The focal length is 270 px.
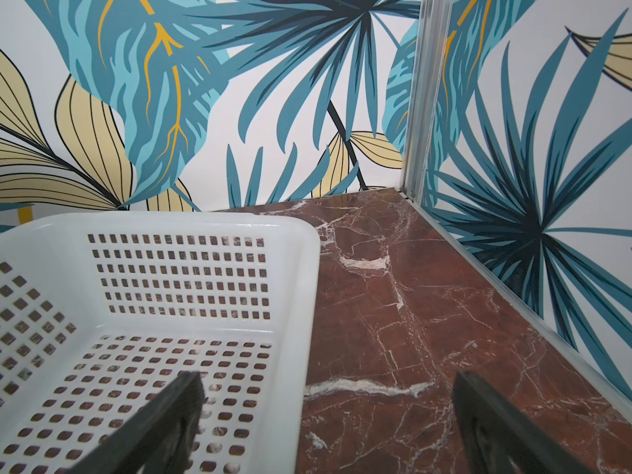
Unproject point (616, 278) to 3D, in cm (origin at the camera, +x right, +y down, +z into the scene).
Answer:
(27.9, 3.6, 23.6)

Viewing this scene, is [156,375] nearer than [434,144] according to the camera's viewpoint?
Yes

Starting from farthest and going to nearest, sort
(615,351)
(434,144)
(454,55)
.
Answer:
(434,144) → (454,55) → (615,351)

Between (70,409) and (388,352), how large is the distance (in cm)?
25.8

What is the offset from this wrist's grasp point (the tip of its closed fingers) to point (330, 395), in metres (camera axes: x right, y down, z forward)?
(0.008, 0.070, 0.121)

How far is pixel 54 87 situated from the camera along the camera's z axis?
38.1 centimetres

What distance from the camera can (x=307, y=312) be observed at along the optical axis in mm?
147

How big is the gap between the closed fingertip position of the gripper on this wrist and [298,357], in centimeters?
3.3

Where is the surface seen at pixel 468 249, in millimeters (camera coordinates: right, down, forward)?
(253, 18, 429)

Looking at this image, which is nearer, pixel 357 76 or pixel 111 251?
pixel 111 251

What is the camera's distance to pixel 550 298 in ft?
0.995

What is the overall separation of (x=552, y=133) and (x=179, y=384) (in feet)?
1.236

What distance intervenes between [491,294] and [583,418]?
11.8 centimetres

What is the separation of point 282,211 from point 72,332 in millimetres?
293

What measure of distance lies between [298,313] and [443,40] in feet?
1.548

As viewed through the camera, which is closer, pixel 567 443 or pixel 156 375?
pixel 567 443

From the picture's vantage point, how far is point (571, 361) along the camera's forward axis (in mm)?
234

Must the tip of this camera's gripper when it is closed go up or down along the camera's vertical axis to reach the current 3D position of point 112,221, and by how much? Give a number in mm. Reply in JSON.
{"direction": "up", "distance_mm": 61}

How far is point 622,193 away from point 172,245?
1.287 ft

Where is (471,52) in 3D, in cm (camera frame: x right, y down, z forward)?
(22.0, -24.2, 36.3)

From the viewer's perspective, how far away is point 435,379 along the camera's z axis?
0.725 feet

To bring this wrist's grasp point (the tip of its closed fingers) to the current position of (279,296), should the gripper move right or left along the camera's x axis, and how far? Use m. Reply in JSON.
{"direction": "left", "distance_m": 0.036}

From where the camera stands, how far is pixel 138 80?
39.5 centimetres

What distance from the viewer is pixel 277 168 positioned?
0.497 m

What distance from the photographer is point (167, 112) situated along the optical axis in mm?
421

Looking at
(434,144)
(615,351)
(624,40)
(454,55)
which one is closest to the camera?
(624,40)

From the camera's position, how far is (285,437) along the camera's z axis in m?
0.101
